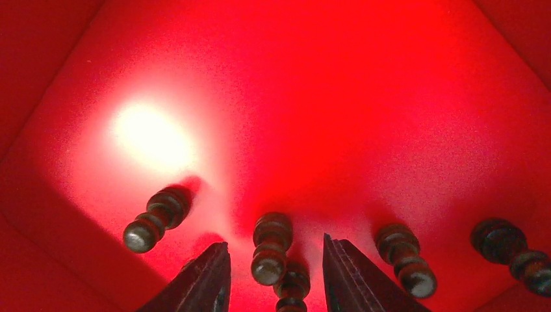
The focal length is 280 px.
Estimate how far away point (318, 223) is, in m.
0.110
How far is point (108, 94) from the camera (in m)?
0.102
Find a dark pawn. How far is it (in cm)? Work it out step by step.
Pixel: (169, 204)
Opposite edges: (128, 247), (186, 189)
Size in the image = sqrt((186 - 128)^2 + (247 - 189)^2) = 82 px
Real size: about 3.0 cm
Depth = focal length * real size / size in the image = 280 * 3.0 / 82 = 10.2 cm
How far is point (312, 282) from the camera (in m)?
0.118
